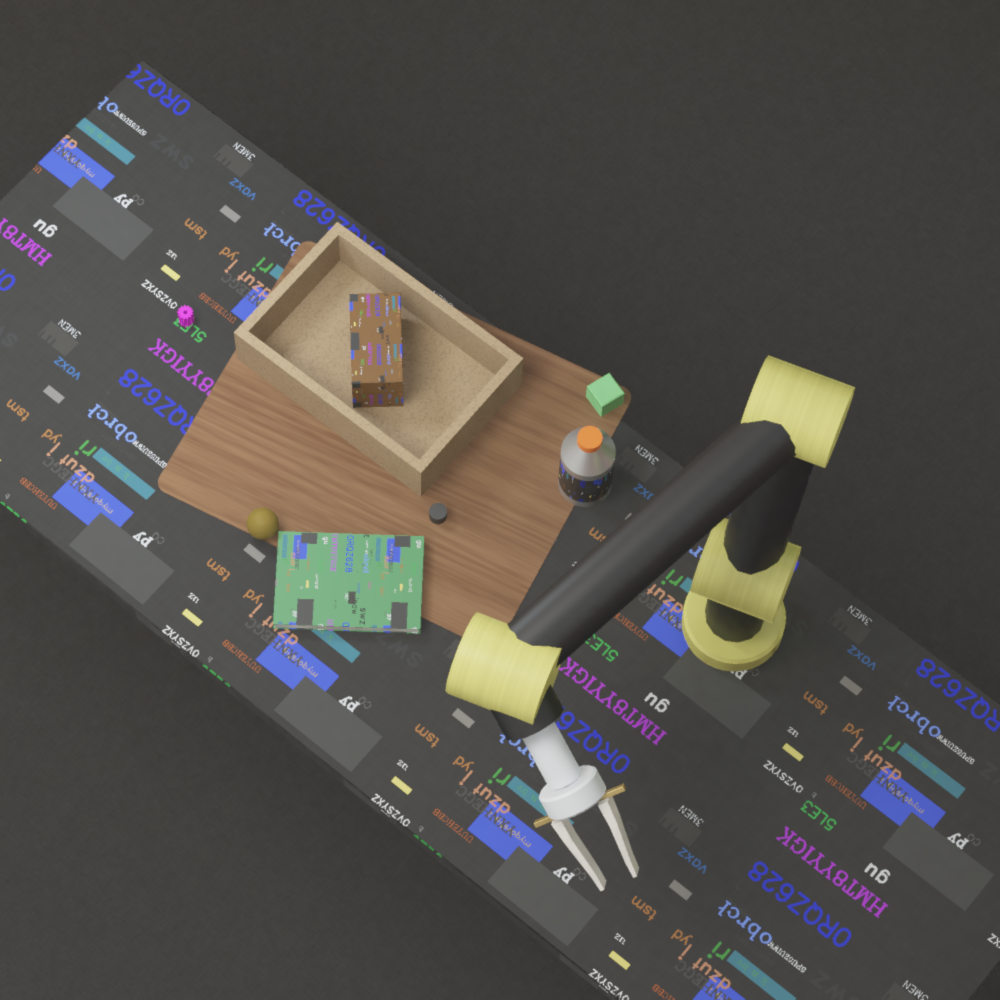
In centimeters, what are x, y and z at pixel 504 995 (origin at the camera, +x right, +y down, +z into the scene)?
(0.6, 71.2, 467.6)

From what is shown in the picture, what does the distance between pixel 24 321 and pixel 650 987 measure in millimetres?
1158

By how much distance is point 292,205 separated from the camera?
13.766 ft

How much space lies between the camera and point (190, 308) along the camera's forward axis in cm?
410.9

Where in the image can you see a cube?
(605, 394)

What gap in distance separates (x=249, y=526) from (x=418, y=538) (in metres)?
0.208

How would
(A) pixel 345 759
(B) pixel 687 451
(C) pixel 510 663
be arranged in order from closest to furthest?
1. (C) pixel 510 663
2. (A) pixel 345 759
3. (B) pixel 687 451

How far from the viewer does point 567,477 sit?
156.69 inches

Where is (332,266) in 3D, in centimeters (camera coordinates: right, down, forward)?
(-21.4, -29.8, 415.2)

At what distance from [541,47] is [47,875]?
5.166 feet

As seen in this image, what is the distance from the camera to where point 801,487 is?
3679 millimetres

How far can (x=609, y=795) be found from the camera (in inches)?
141.98

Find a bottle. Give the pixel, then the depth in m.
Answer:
[586,466], 3.944 m

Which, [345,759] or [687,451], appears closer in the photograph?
[345,759]

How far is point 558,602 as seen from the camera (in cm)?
355.6

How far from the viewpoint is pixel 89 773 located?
479.3 centimetres

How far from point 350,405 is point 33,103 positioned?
1.379 meters

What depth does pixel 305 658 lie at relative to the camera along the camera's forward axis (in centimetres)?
395.4

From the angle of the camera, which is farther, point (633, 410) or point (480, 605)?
point (633, 410)
